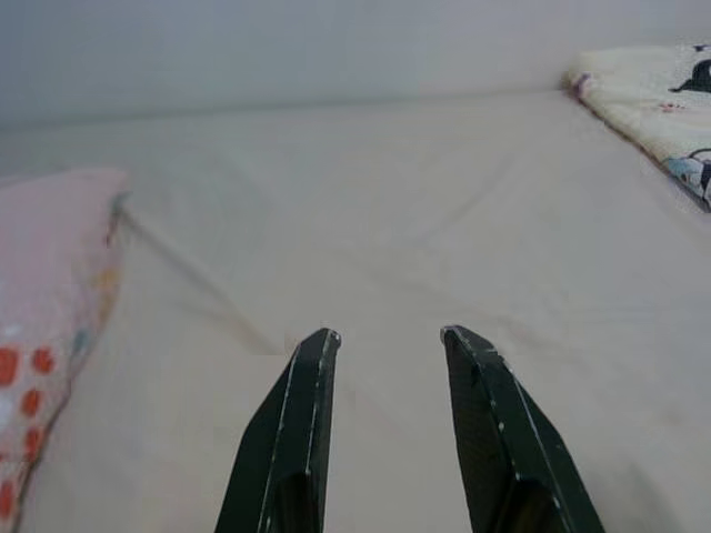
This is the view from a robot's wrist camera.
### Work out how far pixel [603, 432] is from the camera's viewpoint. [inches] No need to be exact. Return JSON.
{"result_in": 17}

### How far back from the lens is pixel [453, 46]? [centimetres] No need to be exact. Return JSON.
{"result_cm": 93}

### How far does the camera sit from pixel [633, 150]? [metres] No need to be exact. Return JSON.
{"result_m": 0.83}

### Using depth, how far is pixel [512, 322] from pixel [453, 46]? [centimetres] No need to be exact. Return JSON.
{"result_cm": 66}

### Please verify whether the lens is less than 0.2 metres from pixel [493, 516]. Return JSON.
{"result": true}

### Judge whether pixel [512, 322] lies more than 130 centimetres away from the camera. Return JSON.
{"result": false}

